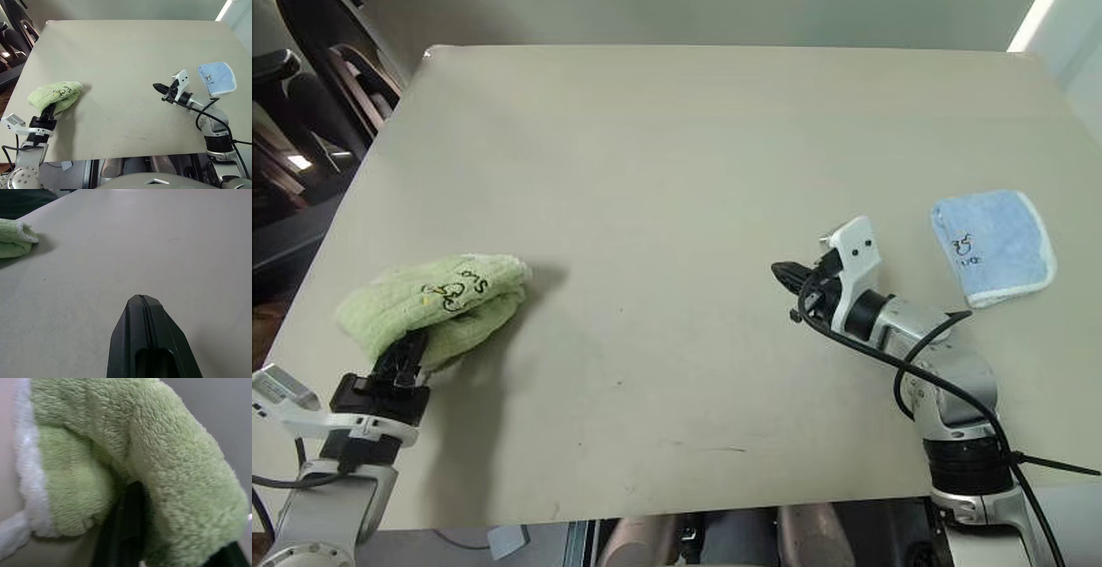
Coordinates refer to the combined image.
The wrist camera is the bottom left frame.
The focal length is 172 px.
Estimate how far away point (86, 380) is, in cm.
7.5
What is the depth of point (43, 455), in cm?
8.1
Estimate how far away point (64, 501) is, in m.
0.079
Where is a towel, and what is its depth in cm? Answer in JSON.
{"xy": [173, 468], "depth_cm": 6.0}
